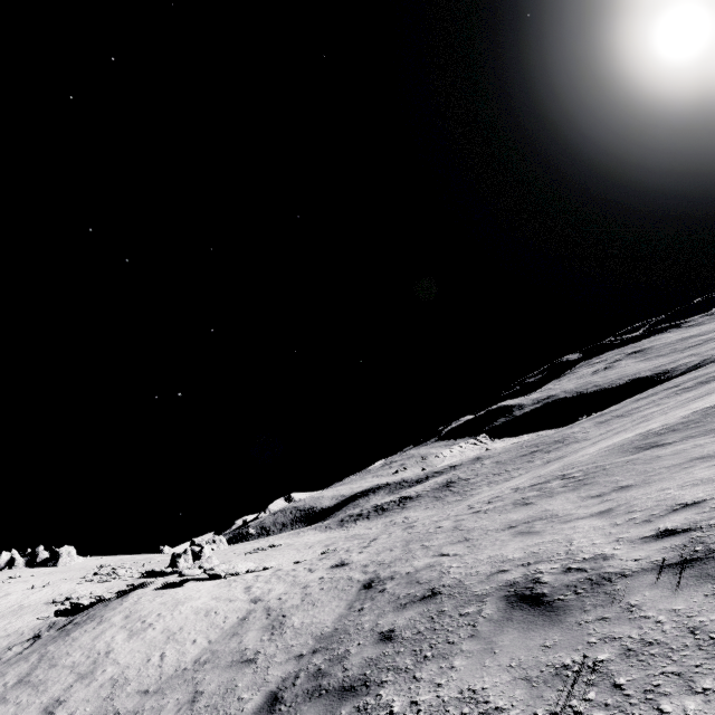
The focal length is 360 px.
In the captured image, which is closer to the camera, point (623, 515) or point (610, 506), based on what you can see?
point (623, 515)

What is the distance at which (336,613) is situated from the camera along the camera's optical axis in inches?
318

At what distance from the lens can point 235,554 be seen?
53.0 metres

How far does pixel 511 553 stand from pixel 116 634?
12148 millimetres

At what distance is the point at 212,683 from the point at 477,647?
5.96m

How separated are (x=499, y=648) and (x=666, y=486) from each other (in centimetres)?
539

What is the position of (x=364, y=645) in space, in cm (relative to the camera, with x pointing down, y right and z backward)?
(451, 11, -561)

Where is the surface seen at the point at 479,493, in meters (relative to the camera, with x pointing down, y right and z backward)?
(15.76, 14.20, -41.50)

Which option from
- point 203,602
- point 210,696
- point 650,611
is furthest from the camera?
point 203,602

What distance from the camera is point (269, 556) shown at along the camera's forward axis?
43.7 meters

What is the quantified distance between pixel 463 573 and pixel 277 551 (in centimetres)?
4965

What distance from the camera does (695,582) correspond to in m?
3.12

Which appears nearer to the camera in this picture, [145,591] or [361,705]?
[361,705]

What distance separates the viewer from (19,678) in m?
9.43

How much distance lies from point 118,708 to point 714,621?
34.2 feet

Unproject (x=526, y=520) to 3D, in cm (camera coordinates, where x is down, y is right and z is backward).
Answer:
(426, 443, -937)

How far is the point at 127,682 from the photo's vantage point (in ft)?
27.3

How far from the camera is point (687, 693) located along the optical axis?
215 cm

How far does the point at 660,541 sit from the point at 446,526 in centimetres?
930

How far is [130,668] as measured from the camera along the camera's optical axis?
8875 mm

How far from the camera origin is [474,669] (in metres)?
3.55

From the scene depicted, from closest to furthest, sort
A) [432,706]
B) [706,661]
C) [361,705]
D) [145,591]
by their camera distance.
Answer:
[706,661]
[432,706]
[361,705]
[145,591]

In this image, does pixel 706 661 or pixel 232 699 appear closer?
pixel 706 661
